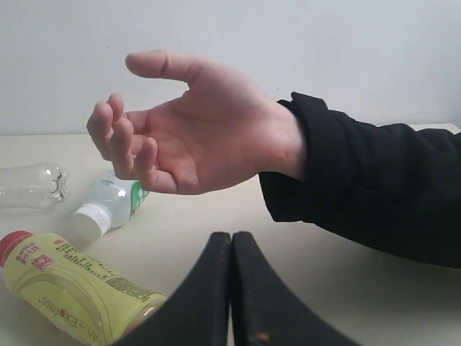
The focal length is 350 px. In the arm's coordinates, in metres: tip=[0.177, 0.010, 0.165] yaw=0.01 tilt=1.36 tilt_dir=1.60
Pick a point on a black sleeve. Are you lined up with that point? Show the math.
Black sleeve: at (360, 180)
Going straight down, the gripper lands: below the picture
Gap right in the picture ≈ 0.092 m
Gap up in the picture ≈ 0.124 m
Picture right, in the arm's axes = (cos(yaw), sin(yaw)) = (cos(0.01), sin(0.01)) = (1.000, 0.010)
Picture up, in the arm's axes = (-sin(yaw), cos(yaw)) = (-0.010, 1.000)
Move = gap right × picture right + gap up × picture up = 0.092 × (1.000, 0.010) + 0.124 × (-0.010, 1.000) = (0.091, 0.125) m
Goal = tip + move = (0.177, 0.010) + (0.091, 0.125) = (0.268, 0.135) m
Distance to move = √(0.091² + 0.125²) = 0.155 m
Lined up (within 0.02 m)? 0.155 ≥ 0.02, so no
